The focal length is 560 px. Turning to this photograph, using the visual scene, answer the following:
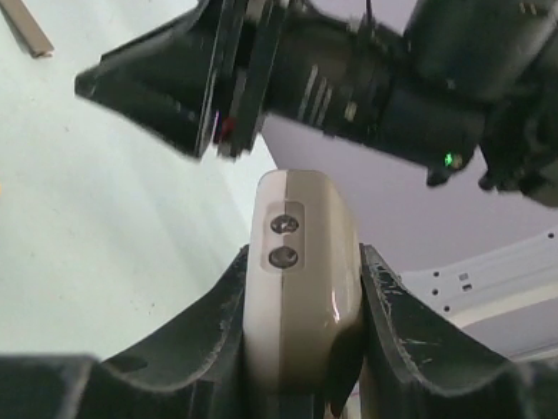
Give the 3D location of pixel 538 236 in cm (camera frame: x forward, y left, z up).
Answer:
(49.2, -23.5, -2.5)

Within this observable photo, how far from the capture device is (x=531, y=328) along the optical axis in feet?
2.733

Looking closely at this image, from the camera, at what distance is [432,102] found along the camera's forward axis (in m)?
0.253

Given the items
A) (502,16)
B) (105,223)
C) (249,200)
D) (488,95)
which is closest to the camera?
(502,16)

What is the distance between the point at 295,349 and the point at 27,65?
40.6 cm

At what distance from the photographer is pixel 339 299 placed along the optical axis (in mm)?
95

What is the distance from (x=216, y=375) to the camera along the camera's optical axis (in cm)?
7.2

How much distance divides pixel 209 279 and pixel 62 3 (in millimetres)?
282

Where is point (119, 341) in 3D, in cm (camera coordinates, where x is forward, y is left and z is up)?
(41.2, 11.3, -9.3)

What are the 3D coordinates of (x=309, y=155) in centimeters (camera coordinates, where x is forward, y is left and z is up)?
(85.7, -4.8, 8.4)

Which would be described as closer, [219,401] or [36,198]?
[219,401]

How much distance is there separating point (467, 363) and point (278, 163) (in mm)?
811

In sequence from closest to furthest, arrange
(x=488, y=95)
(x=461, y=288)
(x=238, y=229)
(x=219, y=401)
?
(x=219, y=401), (x=488, y=95), (x=461, y=288), (x=238, y=229)

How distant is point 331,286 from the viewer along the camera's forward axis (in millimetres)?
96

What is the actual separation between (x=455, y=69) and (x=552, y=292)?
1.050ft

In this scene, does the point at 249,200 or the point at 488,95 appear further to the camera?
the point at 249,200

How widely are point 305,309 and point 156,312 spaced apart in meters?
0.386

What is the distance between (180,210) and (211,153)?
0.383 feet

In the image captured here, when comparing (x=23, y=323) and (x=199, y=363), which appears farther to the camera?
(x=23, y=323)

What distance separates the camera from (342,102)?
258 millimetres

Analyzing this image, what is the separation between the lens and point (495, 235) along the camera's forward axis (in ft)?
2.656

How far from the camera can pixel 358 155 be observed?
834mm

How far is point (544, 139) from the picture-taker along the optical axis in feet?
0.845
